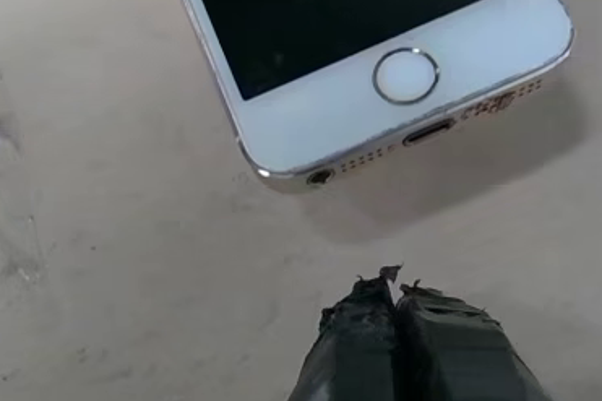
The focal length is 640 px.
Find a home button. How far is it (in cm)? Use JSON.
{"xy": [406, 73], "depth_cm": 10.6}
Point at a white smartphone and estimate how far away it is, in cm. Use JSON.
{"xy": [374, 12], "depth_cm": 10.9}
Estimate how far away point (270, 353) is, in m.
0.12
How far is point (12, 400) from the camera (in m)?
0.12
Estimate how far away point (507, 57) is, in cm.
10.5
